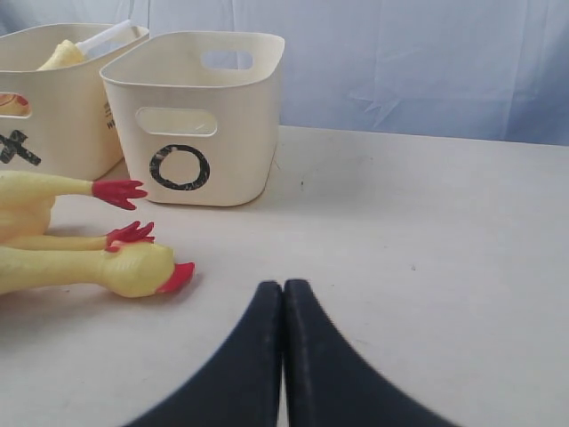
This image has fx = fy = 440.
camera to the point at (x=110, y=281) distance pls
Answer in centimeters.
Approximately 36 centimeters.

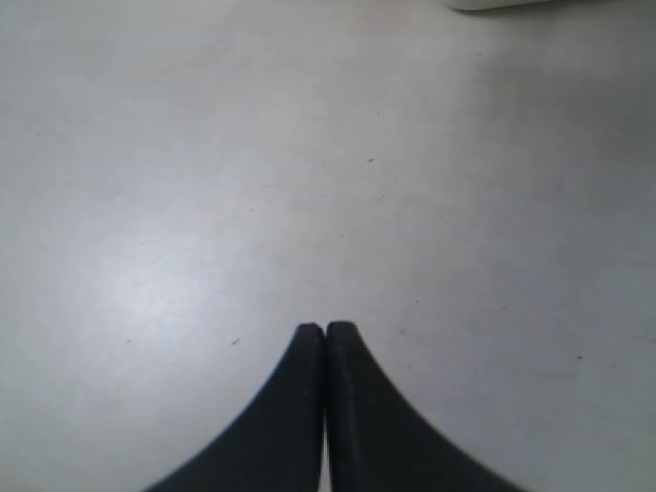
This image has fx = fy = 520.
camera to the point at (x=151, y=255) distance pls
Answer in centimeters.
Approximately 36 centimeters.

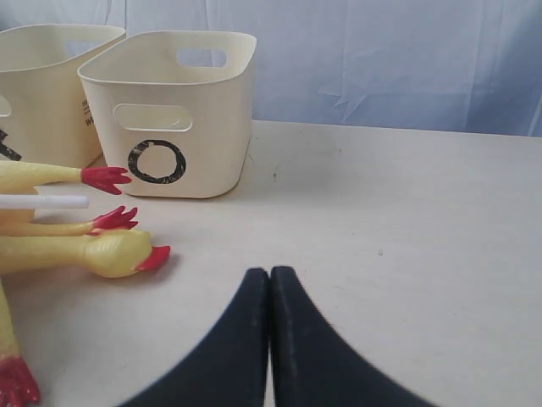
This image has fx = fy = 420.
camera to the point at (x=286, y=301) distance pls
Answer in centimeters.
Approximately 9 centimeters.

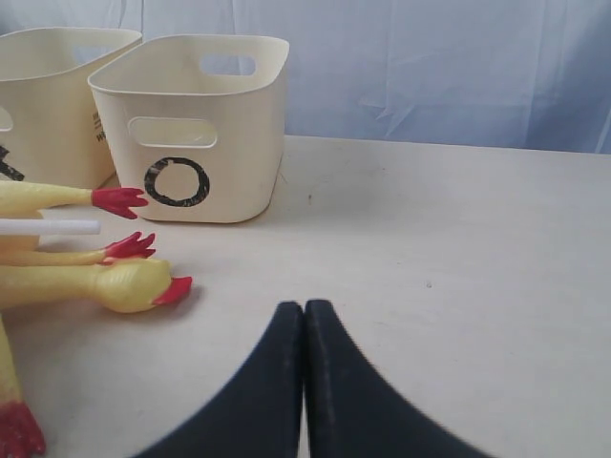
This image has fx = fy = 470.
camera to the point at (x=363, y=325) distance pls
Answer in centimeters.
Approximately 37 centimeters.

